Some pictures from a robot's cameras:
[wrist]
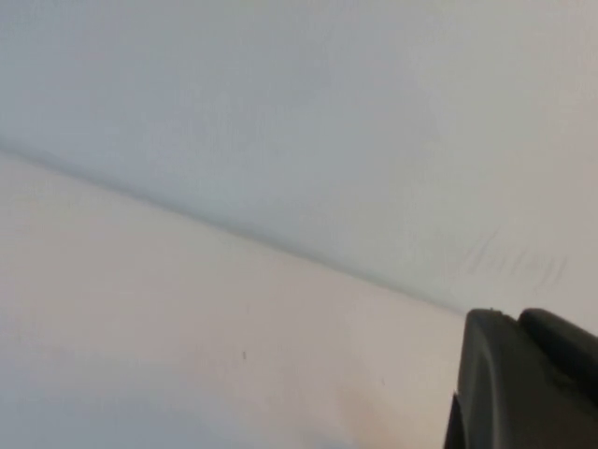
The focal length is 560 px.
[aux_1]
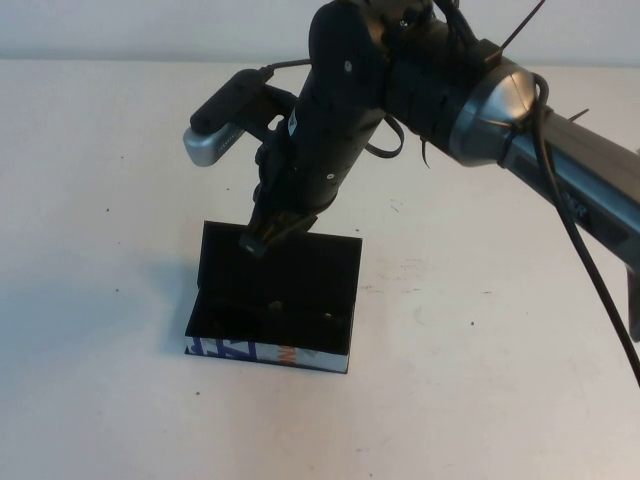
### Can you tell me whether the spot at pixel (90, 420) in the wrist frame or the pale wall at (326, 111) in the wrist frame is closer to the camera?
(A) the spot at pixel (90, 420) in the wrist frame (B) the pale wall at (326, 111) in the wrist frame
A

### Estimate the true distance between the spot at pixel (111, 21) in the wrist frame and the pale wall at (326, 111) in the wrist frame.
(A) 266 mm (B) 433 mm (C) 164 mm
A

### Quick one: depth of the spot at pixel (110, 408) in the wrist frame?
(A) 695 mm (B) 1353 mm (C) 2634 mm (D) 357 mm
D

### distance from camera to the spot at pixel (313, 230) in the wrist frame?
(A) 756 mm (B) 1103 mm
A

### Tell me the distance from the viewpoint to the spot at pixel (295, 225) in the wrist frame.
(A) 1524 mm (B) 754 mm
B

